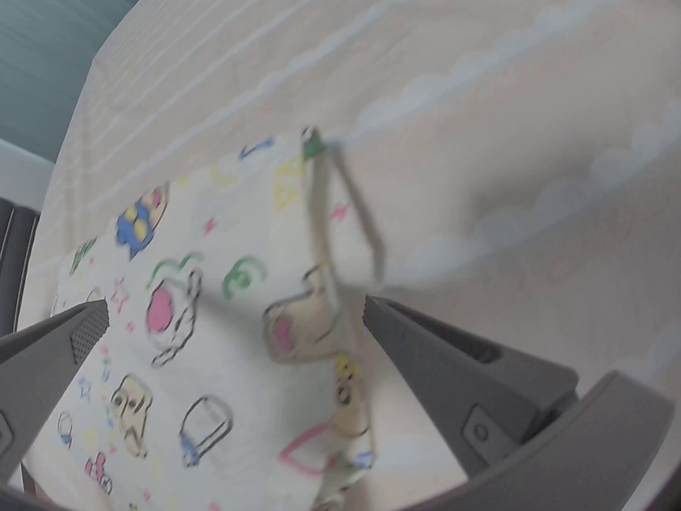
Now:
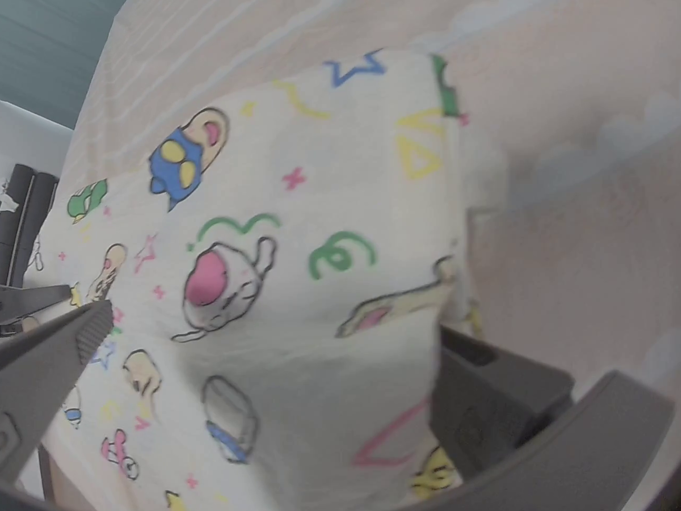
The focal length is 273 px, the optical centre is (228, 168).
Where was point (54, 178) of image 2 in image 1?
[34, 213]
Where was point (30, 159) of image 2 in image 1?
[10, 192]
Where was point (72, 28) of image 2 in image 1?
[53, 64]
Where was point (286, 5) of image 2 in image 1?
[233, 83]
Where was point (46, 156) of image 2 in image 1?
[26, 189]
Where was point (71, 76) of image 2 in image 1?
[51, 110]
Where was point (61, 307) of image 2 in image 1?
hidden
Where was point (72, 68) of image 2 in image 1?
[53, 103]
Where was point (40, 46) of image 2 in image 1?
[22, 80]
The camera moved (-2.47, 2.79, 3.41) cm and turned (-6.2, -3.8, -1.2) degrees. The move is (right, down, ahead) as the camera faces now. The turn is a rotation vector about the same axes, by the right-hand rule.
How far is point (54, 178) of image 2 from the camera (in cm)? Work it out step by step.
Same point in image 1: (34, 213)
Lens distortion: too large to triangulate
Estimated depth ≈ 184.2 cm
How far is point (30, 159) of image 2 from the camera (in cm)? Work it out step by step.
Same point in image 1: (10, 192)
Lens distortion: too large to triangulate
Estimated depth ≈ 176.0 cm
